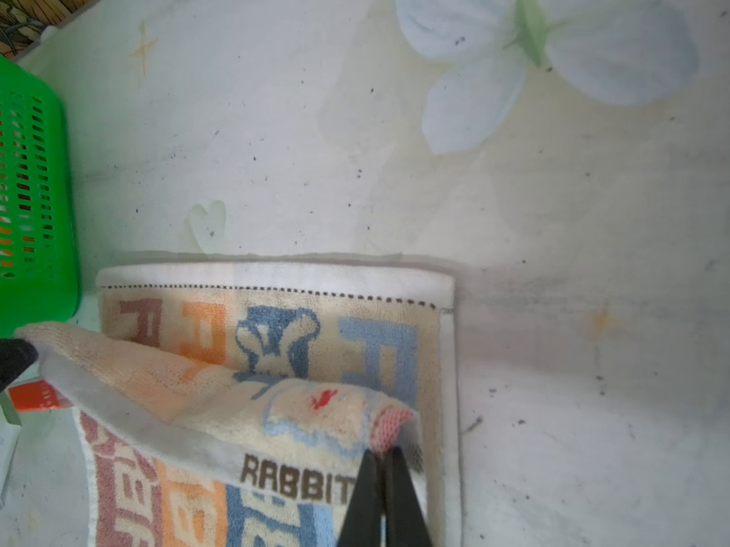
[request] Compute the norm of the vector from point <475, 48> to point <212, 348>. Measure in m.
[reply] 0.199
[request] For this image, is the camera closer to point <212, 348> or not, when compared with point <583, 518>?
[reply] Nope.
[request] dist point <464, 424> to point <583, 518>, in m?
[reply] 0.049
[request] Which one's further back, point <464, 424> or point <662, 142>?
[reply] point <464, 424>
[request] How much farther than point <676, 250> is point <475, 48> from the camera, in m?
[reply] 0.031
